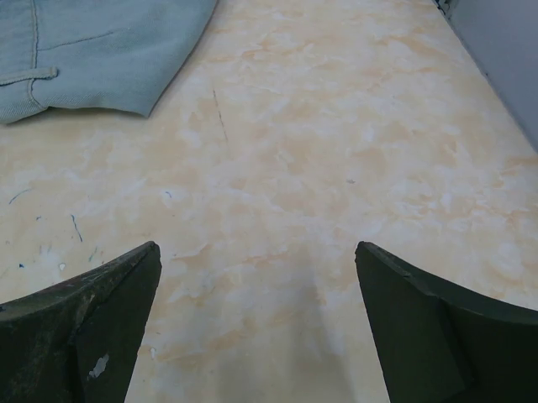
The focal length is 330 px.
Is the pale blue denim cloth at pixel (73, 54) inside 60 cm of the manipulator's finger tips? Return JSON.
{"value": true}
